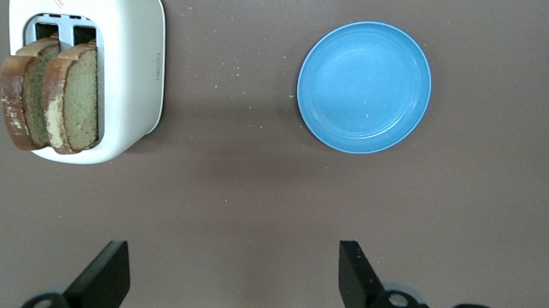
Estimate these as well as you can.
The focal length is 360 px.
does moving the blue plate seen at [363, 82] to the slice mean bringing it closer to the camera or farther from the camera? Closer.
Find the blue plate seen at [363, 82] in the image. Is the slice to the right or left of it? Left.
